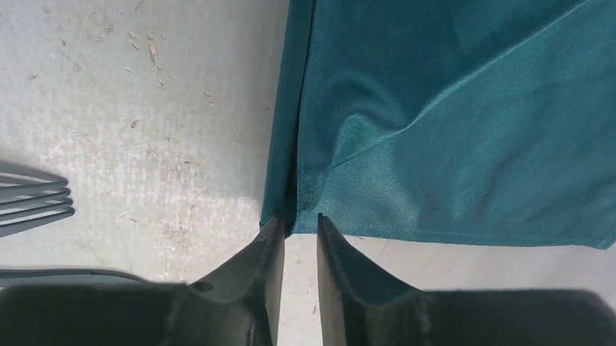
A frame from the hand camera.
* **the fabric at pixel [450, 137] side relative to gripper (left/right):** Right.
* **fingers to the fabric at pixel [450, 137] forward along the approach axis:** 40 mm.
